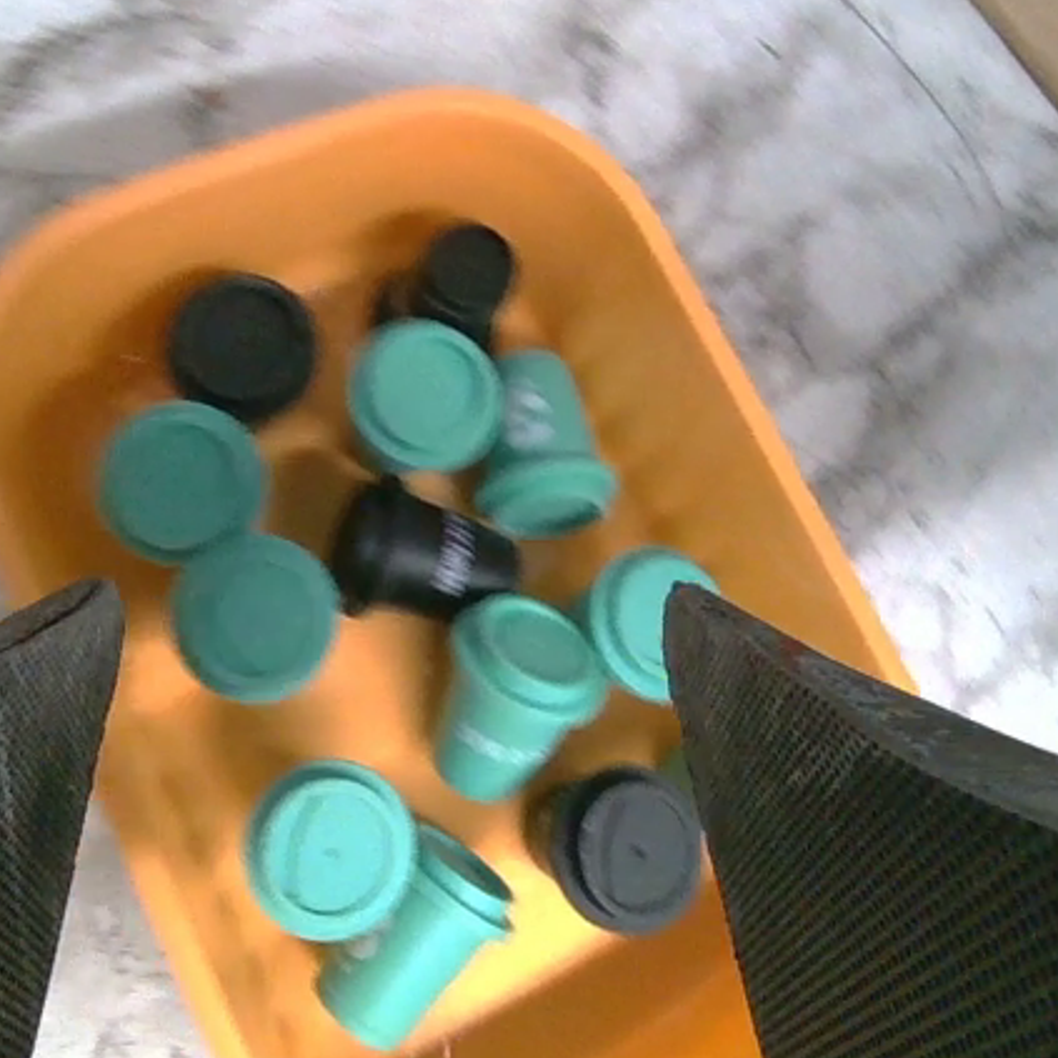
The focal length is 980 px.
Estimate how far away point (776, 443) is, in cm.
22.3
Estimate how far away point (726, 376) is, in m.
0.225
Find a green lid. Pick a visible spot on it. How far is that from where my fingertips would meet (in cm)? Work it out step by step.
Where the fingertips would meet: pixel (358, 602), depth ≈ 15.0 cm
Green lid: pixel (181, 473), depth ≈ 21.4 cm
Ahead = object depth − fingertip depth = 21.4 − 15.0 = 6.4 cm
Right of the fingertips ≈ -4.1 cm
Down from the fingertips ≈ -2.0 cm
Total distance = √(ahead² + right² + down²) = √(6.4² + (-4.1)² + (-2.0)²) = 7.9 cm
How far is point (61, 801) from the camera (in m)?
0.124
